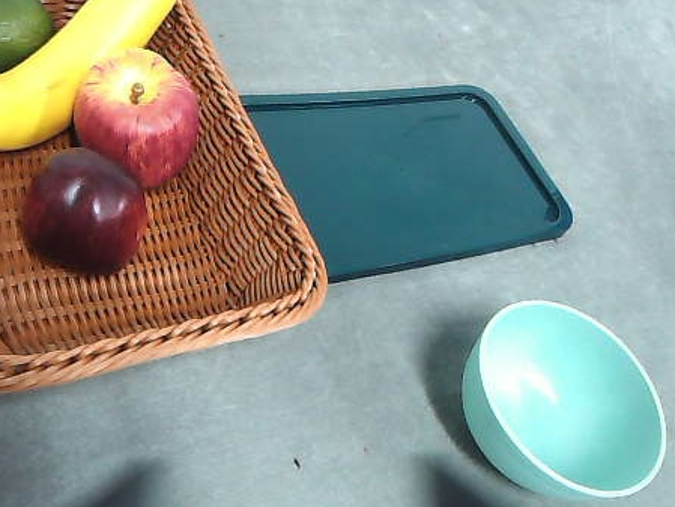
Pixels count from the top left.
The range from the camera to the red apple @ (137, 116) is 367 mm.
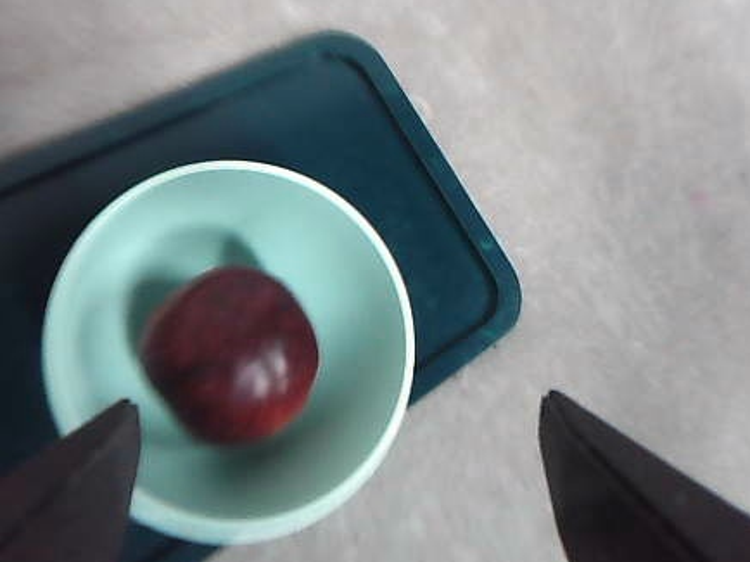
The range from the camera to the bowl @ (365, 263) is 293 mm.
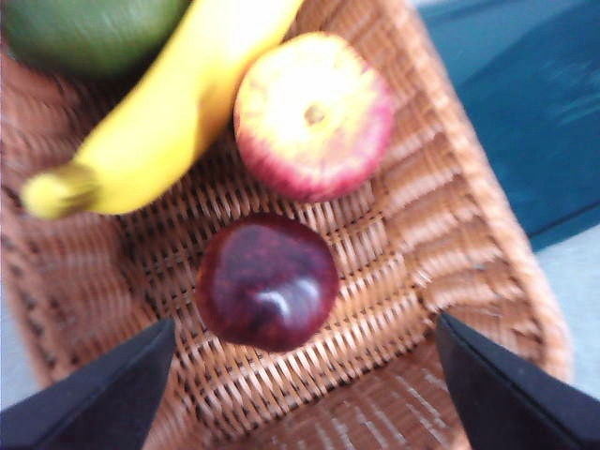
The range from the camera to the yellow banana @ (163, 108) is 181 mm.
